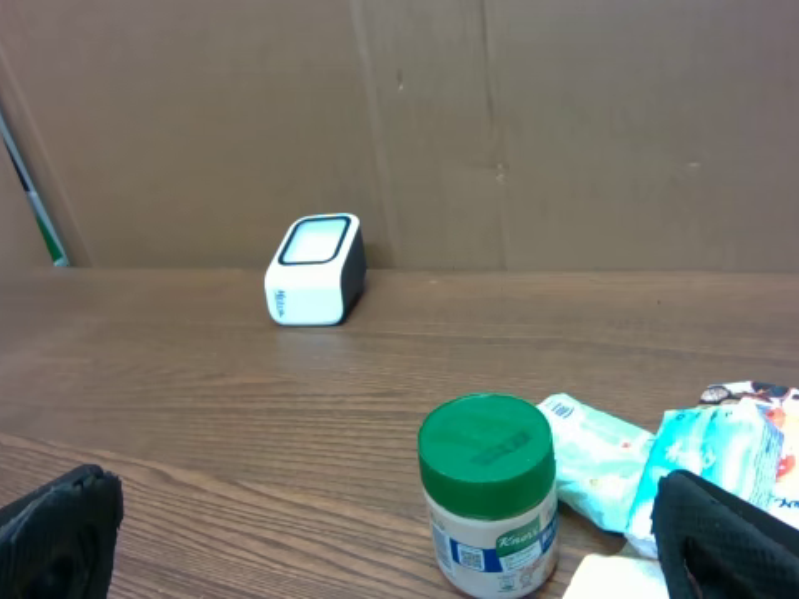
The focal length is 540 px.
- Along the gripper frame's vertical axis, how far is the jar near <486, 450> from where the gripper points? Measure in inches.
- The gripper should go 4 inches down.
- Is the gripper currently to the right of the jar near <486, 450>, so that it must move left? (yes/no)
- no
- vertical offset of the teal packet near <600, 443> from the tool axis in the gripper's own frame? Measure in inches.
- It's 6 inches down.
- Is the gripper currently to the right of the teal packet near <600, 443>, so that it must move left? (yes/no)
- no
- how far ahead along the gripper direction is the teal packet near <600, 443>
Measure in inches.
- About 7 inches, forward only.
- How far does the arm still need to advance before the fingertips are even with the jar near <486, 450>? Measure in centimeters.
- 13 centimeters more.
